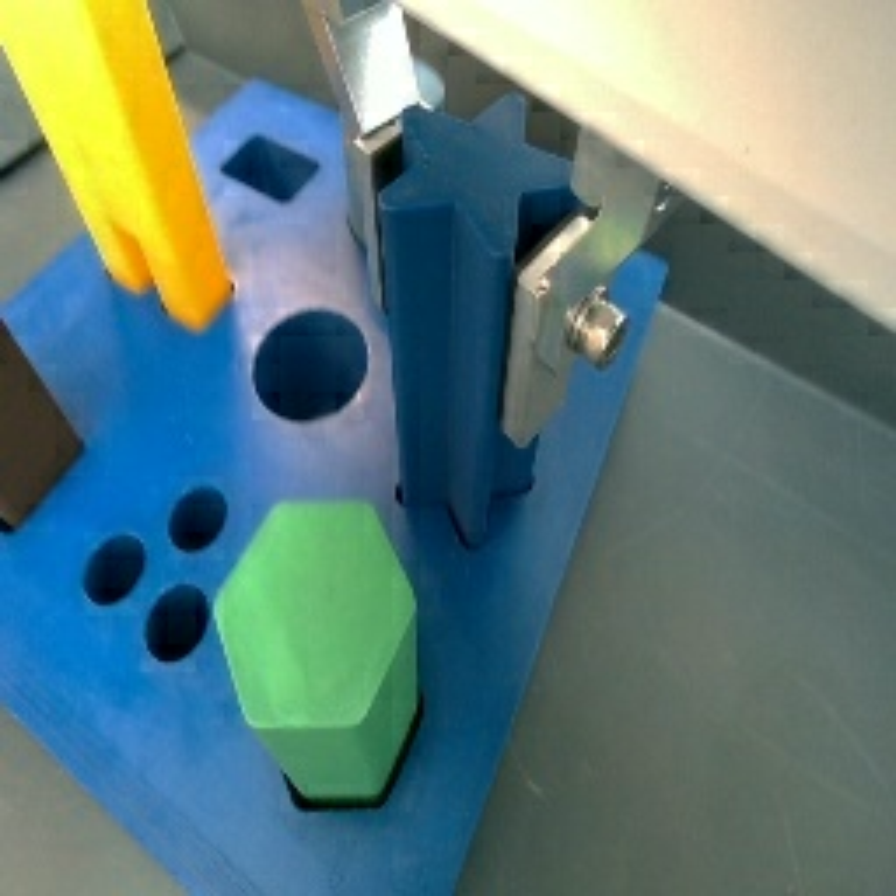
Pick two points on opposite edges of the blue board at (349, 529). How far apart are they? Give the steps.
Real size ≈ 16.4 cm
Edge pixels: (86, 439), (552, 600)
Apparent size = sqrt((552 - 86)^2 + (600 - 439)^2) = 493 px
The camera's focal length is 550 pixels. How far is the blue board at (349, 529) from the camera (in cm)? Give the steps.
Distance from the camera = focal length * real size / apparent size = 550 * 16.4 / 493 = 18.3 cm
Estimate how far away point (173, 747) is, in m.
0.15
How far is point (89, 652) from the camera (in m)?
0.16
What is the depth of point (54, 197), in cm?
32.7
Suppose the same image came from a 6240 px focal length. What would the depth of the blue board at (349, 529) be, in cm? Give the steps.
Distance from the camera = focal length * real size / apparent size = 6240 * 16.4 / 493 = 207.6 cm
